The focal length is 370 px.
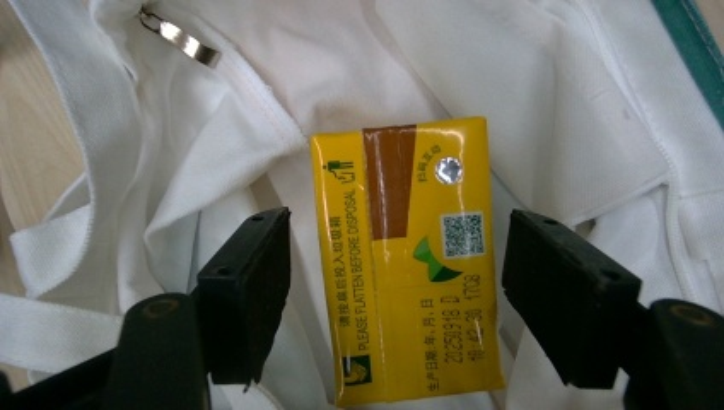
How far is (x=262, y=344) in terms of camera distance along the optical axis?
78 mm

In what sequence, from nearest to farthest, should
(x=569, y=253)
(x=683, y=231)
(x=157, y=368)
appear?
(x=157, y=368), (x=569, y=253), (x=683, y=231)

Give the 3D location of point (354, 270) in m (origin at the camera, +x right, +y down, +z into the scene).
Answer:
(-0.002, 0.015, 0.083)

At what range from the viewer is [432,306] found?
0.273ft

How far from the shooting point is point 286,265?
3.96 inches

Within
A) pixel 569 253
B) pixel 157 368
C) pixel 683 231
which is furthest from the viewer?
pixel 683 231

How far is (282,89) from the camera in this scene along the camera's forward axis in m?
0.161

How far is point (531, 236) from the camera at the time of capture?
88 mm

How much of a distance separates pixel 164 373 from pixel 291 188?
143 millimetres

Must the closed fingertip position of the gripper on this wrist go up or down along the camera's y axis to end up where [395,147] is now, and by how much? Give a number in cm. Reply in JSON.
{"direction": "up", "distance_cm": 1.9}

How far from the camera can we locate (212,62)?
0.540 ft

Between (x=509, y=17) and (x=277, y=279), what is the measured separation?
0.138 m

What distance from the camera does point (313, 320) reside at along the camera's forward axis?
192 mm

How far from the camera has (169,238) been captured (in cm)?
16.6

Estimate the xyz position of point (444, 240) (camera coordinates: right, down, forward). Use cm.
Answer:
(1.8, 0.8, 8.3)

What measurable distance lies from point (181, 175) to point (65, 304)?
0.066 metres

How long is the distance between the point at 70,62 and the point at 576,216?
184 millimetres

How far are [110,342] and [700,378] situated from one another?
177 mm

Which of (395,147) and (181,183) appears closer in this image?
(395,147)

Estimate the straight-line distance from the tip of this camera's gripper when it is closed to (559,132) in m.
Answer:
0.083

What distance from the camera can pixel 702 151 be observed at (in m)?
0.133

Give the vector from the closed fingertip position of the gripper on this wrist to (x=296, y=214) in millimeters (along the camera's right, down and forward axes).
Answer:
(-42, -2, 78)

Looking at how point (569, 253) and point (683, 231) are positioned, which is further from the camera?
point (683, 231)

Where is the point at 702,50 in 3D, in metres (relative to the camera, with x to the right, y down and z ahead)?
(0.117, -0.053, 0.127)

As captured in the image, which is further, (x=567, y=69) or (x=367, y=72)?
(x=367, y=72)

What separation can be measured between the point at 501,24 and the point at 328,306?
13.5 centimetres

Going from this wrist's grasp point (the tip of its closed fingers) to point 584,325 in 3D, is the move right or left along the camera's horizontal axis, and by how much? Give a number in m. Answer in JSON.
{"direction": "right", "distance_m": 0.032}
